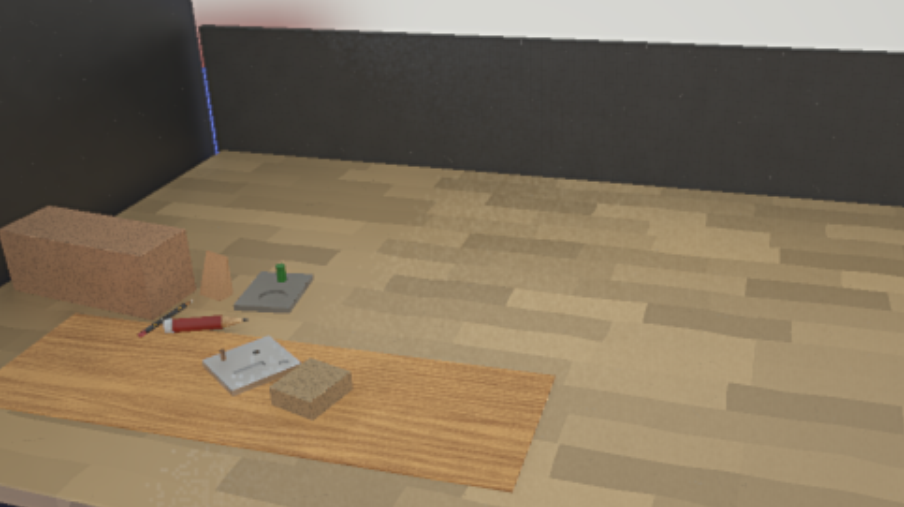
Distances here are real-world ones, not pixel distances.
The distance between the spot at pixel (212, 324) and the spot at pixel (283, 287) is 13 centimetres.
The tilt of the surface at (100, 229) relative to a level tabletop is 0°.
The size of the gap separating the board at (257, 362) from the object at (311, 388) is 2 centimetres.
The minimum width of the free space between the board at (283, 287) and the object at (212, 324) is 4 centimetres.
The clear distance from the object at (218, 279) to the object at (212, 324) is 7 centimetres.
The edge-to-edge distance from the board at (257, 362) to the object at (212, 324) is 5 centimetres.
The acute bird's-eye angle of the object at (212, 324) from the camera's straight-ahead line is 85°.
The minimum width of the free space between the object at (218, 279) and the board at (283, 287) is 2 centimetres.
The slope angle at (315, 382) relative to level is 1°.
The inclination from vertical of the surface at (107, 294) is 0°.
